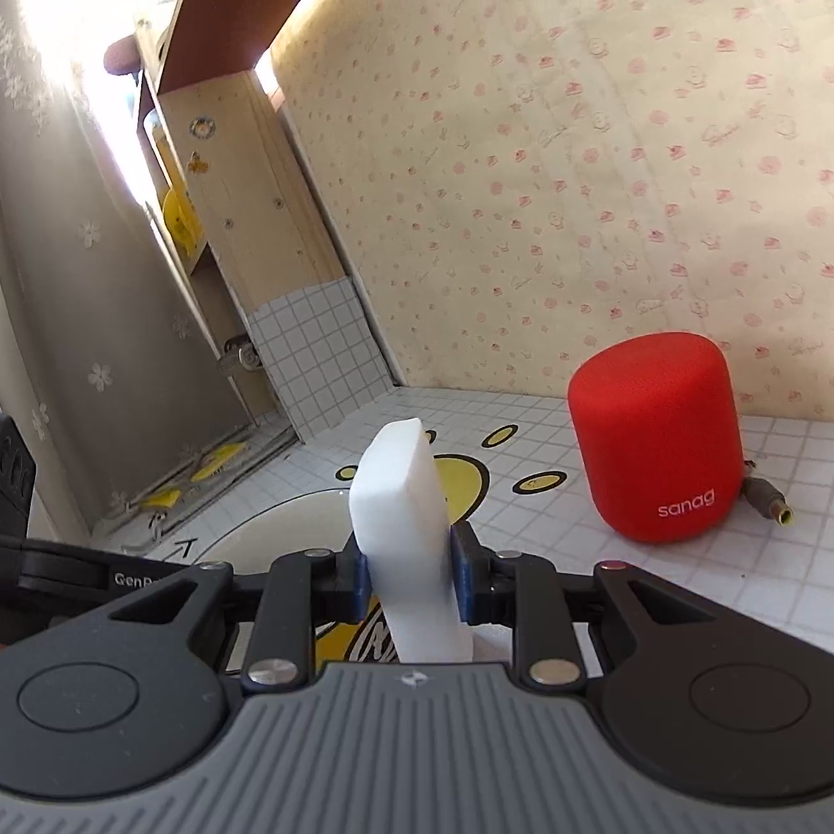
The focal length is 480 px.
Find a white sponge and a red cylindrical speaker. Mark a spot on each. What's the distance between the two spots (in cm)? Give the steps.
White sponge: pixel (408, 532), depth ≈ 10.7 cm
Red cylindrical speaker: pixel (657, 442), depth ≈ 17.2 cm
Gap across the image ≈ 9.7 cm
Depth gap = 17.2 - 10.7 = 6.5 cm
Straight-line distance = √(gap across the image² + depth gap²) = √(9.7² + 6.5²) = 11.7 cm
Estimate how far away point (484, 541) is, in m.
0.26
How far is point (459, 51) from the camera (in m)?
0.26
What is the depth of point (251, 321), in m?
0.49
